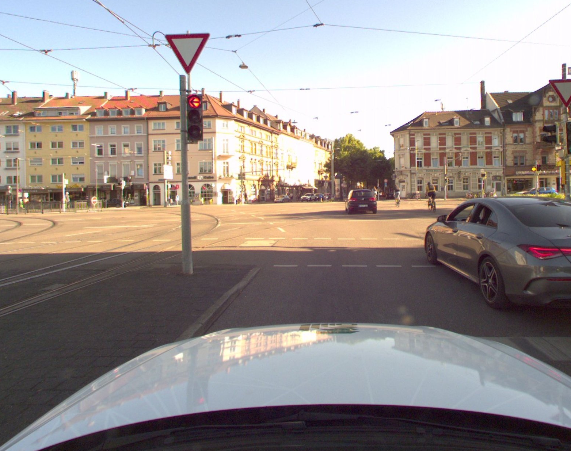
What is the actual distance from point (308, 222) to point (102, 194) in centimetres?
5701

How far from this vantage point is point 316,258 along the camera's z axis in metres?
7.72

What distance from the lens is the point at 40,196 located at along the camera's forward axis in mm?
63383

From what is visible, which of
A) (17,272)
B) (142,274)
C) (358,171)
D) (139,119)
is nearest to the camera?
(142,274)

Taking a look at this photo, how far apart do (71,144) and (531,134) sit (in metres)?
75.3

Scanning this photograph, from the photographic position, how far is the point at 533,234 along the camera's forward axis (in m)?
3.75

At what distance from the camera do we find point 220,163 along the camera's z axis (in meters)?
59.0

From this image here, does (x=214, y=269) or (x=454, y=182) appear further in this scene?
(x=454, y=182)

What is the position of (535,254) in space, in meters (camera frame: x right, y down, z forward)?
(2.69, 0.31, 3.57)

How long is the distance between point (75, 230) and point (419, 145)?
5111cm

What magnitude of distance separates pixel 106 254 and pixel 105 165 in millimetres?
58792

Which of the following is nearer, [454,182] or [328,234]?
[328,234]

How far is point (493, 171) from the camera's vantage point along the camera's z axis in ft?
174

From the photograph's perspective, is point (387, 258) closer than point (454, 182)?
Yes

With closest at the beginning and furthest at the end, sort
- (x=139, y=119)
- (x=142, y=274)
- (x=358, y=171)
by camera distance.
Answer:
(x=142, y=274)
(x=139, y=119)
(x=358, y=171)

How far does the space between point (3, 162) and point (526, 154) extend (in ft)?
281

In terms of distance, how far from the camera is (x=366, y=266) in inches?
271

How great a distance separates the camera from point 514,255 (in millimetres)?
3843

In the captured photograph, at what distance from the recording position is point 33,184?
63145mm

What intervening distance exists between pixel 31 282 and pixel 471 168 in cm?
5909

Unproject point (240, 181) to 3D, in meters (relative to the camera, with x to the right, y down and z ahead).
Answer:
(-7.42, -7.72, 62.04)

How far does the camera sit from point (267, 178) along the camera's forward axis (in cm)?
7180

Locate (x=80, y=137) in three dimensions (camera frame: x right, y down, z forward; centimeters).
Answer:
(-3325, -1461, 6148)
